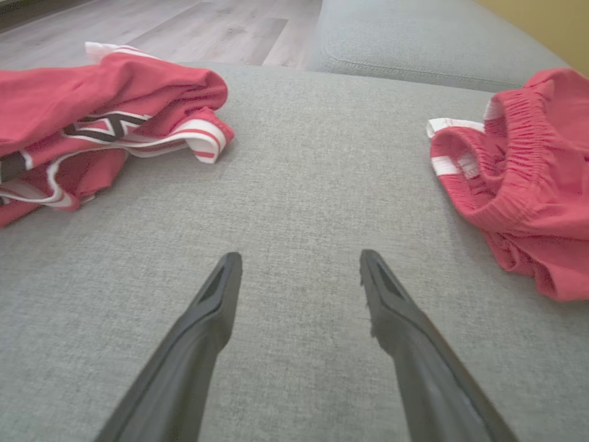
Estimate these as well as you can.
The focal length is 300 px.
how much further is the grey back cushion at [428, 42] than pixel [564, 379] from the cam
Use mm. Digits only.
436
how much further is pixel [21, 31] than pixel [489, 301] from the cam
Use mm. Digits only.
1473
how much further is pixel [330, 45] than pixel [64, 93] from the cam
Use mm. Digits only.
413
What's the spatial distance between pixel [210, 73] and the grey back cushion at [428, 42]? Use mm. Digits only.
521
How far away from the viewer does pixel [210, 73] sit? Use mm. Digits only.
216
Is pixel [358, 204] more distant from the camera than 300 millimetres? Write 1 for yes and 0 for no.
0
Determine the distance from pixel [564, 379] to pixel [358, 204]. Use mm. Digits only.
136
